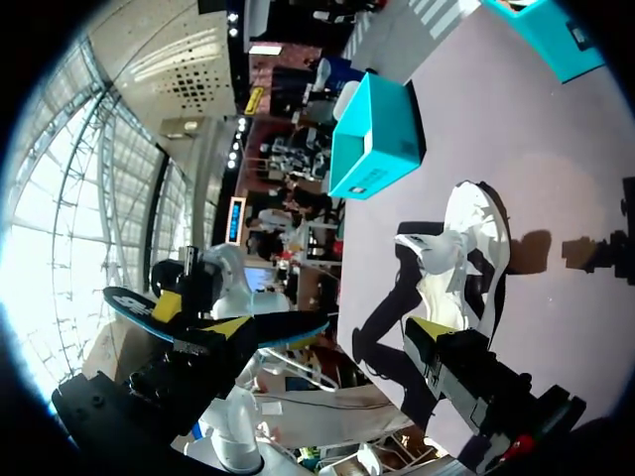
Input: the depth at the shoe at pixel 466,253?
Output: Depth: 24 cm.
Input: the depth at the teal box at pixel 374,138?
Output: Depth: 43 cm.
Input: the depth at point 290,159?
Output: Depth: 442 cm.
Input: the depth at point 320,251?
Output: Depth: 288 cm.
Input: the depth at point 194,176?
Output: Depth: 501 cm.
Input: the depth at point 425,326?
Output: Depth: 9 cm.
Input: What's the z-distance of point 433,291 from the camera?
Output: Depth: 29 cm.
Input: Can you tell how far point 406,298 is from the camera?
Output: Estimated at 49 cm.
